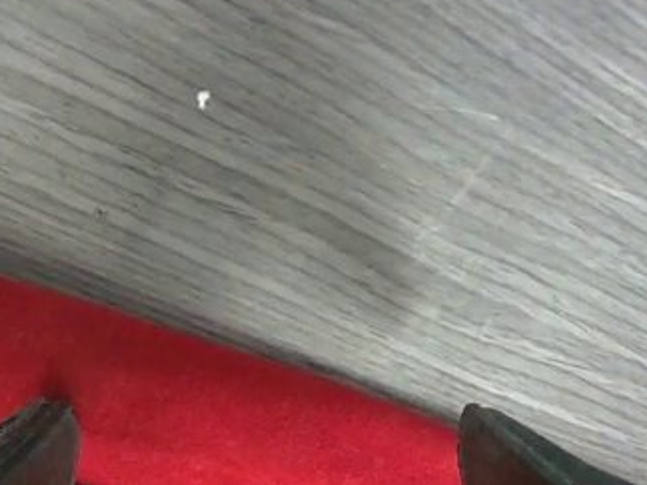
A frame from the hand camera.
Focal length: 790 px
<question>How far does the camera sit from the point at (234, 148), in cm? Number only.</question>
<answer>14.8</answer>
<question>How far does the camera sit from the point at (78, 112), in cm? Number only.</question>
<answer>14.0</answer>
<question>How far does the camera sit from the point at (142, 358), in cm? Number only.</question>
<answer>15.0</answer>
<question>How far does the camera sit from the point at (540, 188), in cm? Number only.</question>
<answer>16.3</answer>
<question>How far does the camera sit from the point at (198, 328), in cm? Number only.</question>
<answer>16.1</answer>
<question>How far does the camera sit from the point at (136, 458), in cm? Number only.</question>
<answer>15.9</answer>
